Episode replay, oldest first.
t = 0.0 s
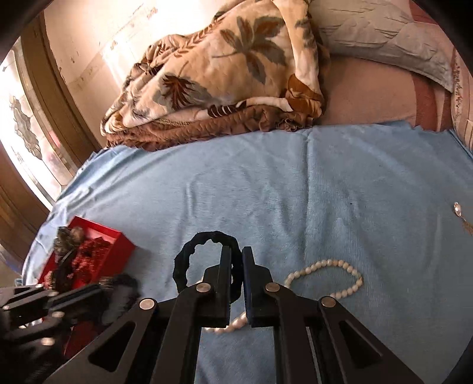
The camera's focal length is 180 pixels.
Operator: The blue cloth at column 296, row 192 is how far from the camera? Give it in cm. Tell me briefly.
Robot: The camera is 21.7 cm from the blue cloth at column 296, row 192.
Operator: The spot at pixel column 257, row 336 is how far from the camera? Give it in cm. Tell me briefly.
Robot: About 12.4 cm from the camera.
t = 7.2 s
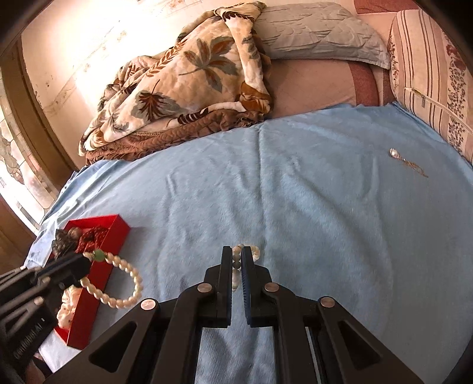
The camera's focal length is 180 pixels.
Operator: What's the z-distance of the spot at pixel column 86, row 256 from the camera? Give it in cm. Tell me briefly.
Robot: 11.6 cm.
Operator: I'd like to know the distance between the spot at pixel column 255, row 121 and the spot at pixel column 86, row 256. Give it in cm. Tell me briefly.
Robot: The distance is about 44.3 cm.
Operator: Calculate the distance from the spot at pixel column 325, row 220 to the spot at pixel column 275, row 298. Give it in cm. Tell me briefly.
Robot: 14.5 cm
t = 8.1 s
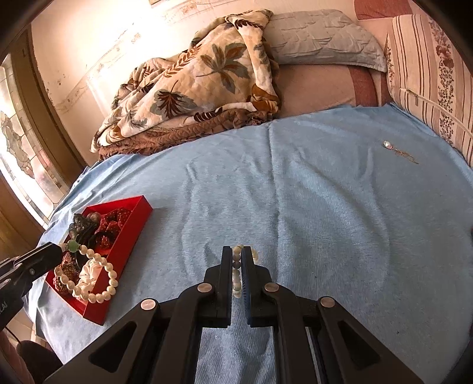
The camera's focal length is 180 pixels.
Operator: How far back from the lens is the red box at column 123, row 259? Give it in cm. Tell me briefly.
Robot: Roughly 23.8 cm from the viewpoint.
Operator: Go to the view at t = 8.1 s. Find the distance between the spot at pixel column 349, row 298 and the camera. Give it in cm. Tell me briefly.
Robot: About 12.7 cm from the camera.
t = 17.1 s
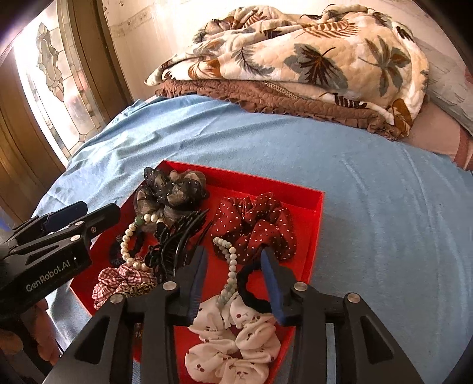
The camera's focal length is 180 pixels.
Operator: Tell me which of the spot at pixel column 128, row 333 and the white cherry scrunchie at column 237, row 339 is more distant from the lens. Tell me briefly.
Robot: The white cherry scrunchie at column 237, row 339, by depth.
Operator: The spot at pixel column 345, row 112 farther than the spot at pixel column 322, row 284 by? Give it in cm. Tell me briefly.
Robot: It's 17.2 cm farther away.
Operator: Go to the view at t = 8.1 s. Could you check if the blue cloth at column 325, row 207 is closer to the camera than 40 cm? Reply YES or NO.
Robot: YES
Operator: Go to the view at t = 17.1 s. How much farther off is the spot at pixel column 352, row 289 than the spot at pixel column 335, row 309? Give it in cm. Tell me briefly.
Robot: 8.5 cm farther.
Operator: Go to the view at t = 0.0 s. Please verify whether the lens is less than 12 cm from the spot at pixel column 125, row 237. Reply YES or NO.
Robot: NO
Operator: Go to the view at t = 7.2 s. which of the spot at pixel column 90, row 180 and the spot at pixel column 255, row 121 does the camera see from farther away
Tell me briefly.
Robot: The farther one is the spot at pixel column 90, row 180.
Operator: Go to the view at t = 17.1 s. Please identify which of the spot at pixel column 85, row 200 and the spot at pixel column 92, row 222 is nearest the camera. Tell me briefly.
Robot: The nearer one is the spot at pixel column 92, row 222.
